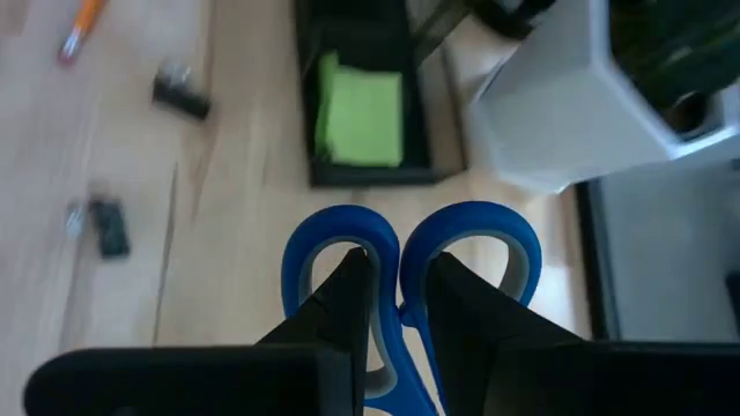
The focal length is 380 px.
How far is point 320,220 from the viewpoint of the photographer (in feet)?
0.301

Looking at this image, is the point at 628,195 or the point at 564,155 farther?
the point at 628,195

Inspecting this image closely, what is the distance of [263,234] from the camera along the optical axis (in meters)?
0.248

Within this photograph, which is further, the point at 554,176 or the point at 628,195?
the point at 628,195

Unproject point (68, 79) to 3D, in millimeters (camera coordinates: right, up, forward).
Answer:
(-178, 75, 221)

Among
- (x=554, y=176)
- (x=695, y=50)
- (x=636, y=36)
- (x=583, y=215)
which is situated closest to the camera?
(x=695, y=50)

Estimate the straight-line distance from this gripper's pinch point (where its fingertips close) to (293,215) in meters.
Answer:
0.162

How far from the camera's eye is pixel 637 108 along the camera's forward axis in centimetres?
20.8

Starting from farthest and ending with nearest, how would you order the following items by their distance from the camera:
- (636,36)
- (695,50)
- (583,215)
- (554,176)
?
(583,215) > (554,176) > (636,36) > (695,50)

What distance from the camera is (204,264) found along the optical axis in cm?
23.0

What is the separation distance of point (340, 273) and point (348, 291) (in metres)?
0.011

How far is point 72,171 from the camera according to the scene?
212mm

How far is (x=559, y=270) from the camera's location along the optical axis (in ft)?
1.147

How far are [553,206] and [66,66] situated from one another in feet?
1.304

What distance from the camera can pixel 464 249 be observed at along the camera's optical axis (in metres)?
0.311

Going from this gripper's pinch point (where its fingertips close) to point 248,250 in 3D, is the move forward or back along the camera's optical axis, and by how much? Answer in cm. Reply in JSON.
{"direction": "forward", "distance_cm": 13.3}

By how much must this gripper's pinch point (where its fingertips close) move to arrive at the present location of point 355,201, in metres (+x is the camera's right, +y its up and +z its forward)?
(-0.019, 0.021, 0.171)

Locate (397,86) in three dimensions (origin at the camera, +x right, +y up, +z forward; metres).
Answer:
(0.024, 0.096, 0.303)

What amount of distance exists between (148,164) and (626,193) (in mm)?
465

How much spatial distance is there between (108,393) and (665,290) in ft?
1.709

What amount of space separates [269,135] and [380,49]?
0.336 feet

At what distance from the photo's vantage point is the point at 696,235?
461 millimetres

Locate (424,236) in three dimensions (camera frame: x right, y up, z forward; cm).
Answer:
(1.4, -0.8, 9.4)

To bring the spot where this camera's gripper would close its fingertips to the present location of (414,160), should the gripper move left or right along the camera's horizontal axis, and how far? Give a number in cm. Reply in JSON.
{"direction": "right", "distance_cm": 2.7}

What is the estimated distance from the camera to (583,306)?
0.353m

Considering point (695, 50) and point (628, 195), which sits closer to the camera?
point (695, 50)
